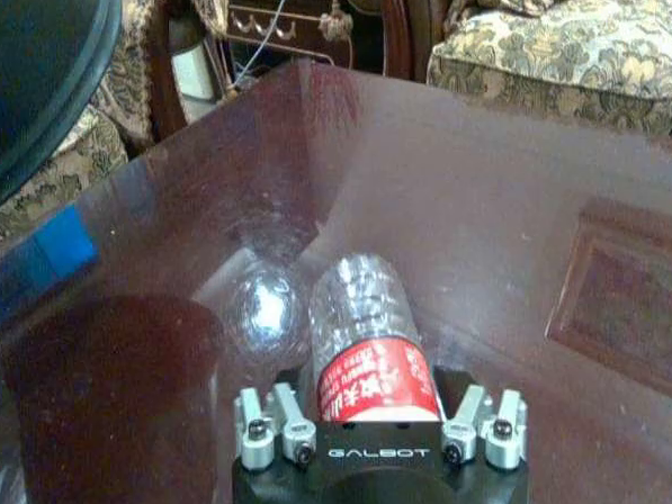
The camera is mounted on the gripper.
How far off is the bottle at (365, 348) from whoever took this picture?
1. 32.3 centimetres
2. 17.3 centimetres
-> 2. 17.3 centimetres
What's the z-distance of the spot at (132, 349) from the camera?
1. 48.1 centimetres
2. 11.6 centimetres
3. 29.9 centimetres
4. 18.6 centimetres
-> 3. 29.9 centimetres
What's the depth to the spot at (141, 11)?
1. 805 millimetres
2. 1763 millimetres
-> 1. 805 millimetres
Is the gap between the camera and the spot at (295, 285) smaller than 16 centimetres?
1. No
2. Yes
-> 1. No
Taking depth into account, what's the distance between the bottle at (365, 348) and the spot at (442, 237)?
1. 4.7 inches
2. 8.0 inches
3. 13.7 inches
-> 2. 8.0 inches
